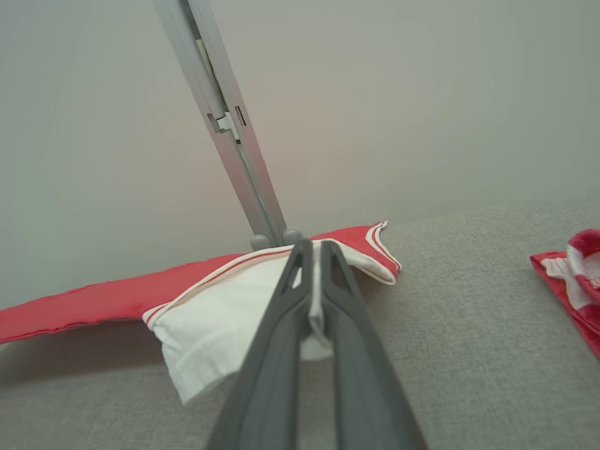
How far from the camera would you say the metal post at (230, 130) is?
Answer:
~57.2cm
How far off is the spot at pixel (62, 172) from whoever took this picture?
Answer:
~62.3cm
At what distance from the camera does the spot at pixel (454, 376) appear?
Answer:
~17.2cm
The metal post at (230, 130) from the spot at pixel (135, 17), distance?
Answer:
~22.6cm
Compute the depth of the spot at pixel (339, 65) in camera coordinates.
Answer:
~50.6cm
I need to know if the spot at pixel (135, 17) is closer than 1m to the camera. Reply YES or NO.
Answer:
YES
